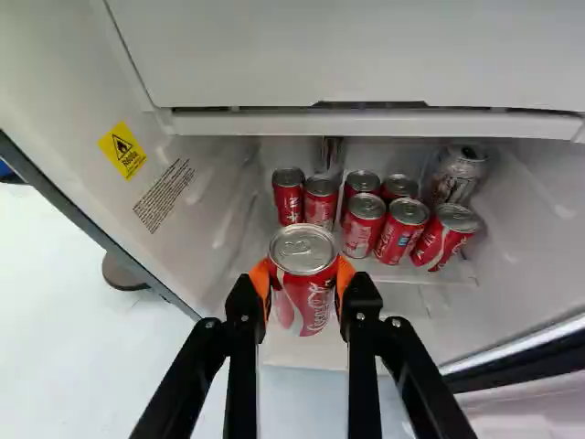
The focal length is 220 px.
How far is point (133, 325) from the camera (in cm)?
68.6
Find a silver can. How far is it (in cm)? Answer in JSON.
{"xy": [462, 164], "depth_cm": 29.6}
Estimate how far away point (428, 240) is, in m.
0.313
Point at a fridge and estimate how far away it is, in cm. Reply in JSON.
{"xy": [220, 93], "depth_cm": 15.9}
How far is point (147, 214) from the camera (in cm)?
18.3
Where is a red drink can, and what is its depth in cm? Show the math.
Pixel: (302, 251)
Edges: (271, 279), (335, 279)
Span in pixels = 335 - 271 = 64 px
Physical span: about 4.2 cm
Distance = focal length * physical span / span in pixels = 220 * 4.2 / 64 = 14.4 cm
